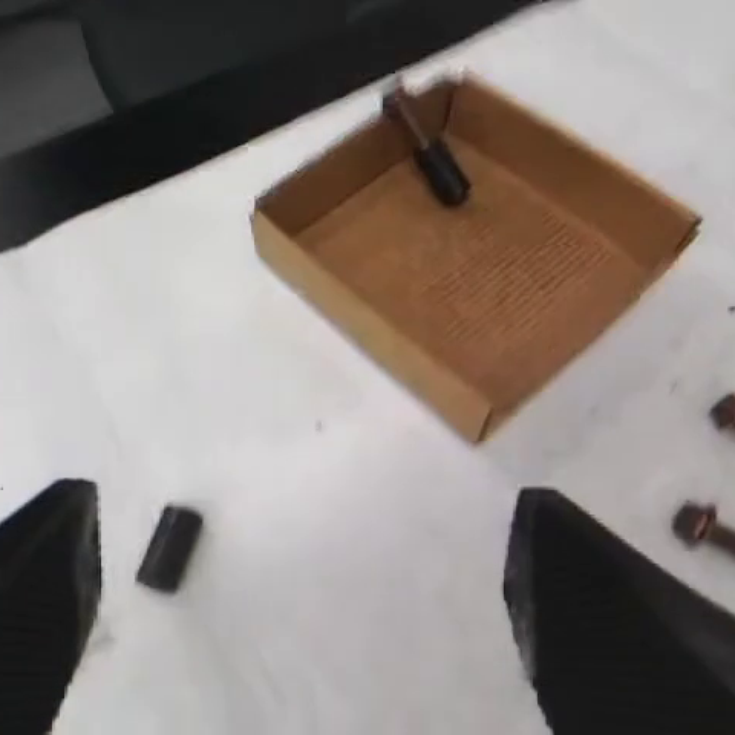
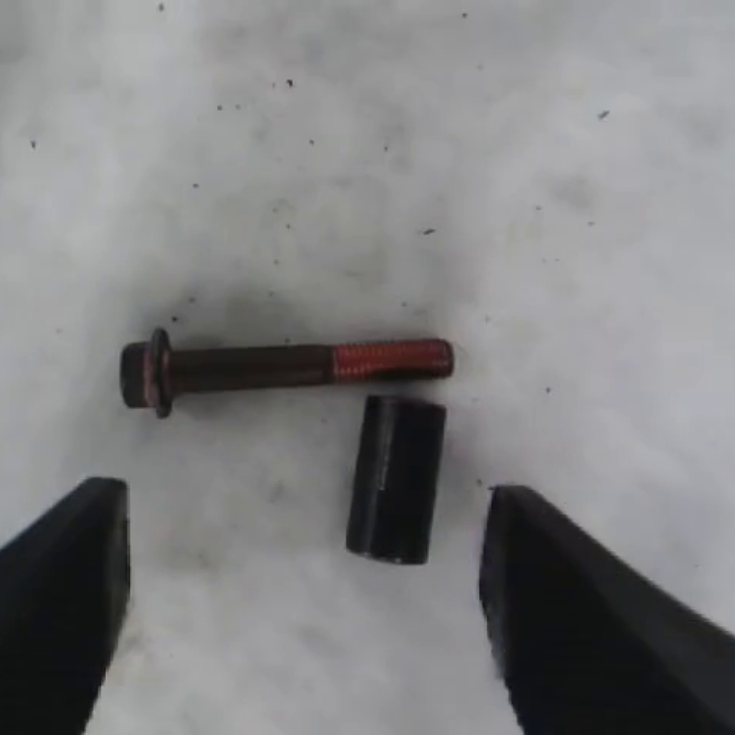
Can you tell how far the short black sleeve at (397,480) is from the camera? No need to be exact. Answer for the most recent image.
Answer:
approx. 16 cm
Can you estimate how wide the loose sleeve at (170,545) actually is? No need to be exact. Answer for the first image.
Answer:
approx. 2 cm
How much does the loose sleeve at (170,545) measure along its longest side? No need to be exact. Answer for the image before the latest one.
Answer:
approx. 4 cm
